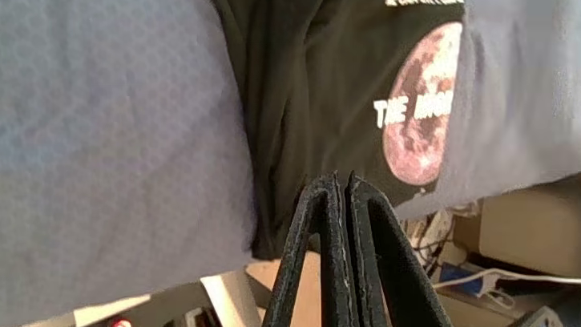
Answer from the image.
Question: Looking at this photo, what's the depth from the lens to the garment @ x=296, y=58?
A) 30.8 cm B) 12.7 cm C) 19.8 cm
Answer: A

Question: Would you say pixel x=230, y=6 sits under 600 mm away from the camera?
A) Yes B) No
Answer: A

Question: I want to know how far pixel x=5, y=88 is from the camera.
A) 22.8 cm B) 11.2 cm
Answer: A

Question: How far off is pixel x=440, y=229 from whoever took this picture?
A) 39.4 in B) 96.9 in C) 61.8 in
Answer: C

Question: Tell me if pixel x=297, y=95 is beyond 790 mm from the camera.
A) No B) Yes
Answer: A

